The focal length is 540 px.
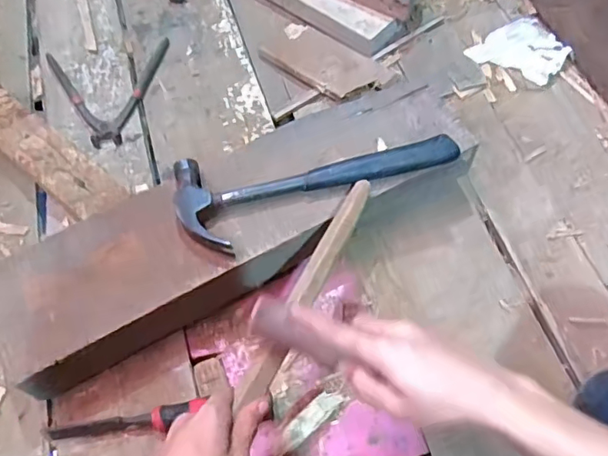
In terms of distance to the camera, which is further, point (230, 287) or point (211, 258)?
point (230, 287)

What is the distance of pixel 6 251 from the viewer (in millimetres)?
692

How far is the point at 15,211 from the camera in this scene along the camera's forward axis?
0.726m

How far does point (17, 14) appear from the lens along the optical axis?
0.940 metres

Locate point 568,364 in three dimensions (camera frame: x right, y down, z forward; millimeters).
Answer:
(298, 153, 605)

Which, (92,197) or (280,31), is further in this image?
(280,31)

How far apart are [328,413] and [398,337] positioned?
196 mm

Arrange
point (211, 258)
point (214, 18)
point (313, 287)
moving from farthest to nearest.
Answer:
point (214, 18) → point (211, 258) → point (313, 287)

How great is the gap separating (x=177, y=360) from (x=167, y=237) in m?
0.144

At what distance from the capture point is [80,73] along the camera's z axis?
844 mm

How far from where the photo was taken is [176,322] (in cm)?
63.3

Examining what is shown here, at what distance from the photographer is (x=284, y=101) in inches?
31.68

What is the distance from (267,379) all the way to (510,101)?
1.878 feet

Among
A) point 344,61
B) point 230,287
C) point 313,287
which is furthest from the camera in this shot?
point 344,61

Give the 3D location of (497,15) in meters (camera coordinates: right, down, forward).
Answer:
(0.323, -0.354, 0.893)

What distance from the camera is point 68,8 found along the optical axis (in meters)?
0.916

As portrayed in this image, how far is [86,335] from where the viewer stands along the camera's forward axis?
1.770 feet

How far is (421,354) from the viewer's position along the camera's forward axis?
0.397 m

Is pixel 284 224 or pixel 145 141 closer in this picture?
pixel 284 224

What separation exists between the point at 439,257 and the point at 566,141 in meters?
0.266

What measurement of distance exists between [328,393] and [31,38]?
77.2 cm

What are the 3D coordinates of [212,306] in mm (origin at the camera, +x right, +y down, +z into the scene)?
(-110, 94, 643)

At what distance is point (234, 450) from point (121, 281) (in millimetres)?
253
